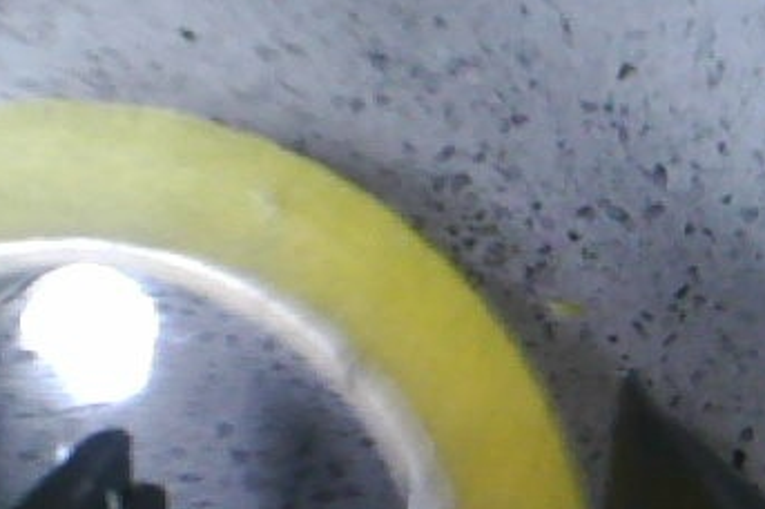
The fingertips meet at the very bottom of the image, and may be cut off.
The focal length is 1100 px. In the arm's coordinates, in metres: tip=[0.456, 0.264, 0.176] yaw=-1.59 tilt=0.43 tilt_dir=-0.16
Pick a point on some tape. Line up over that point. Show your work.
Tape: pixel (150, 181)
Spot straight below the gripper: (384, 497)
Error right in the image ~ -0.024 m
Error up in the image ~ 0.034 m
Image right, in the arm's axes = (cos(yaw), sin(yaw)) = (cos(-1.59), sin(-1.59)) = (-0.019, -1.000)
Image up, in the arm's axes = (-sin(yaw), cos(yaw)) = (1.000, -0.019)
Move = error right * image right + error up * image up = -0.024 * (-0.019, -1.000) + 0.034 * (1.000, -0.019) = (0.034, 0.023) m
Target = tip + move = (0.456, 0.264) + (0.034, 0.023) = (0.490, 0.287) m
Distance to move = sqrt(0.034**2 + 0.023**2) = 0.041 m
Lined up before moving (within 0.02 m)? 0.041 >= 0.02, so no
